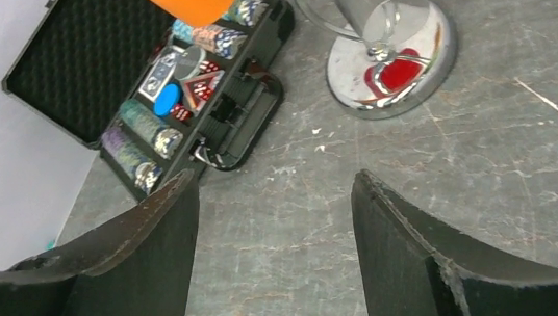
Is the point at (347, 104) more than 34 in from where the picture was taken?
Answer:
no
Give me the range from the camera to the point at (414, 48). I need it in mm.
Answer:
approx. 443 mm
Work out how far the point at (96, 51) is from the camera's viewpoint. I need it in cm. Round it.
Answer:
approx. 74 cm
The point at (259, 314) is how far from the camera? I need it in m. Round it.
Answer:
approx. 0.46 m
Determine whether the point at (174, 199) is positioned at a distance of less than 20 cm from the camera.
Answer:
yes
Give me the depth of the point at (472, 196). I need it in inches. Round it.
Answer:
approx. 15 in
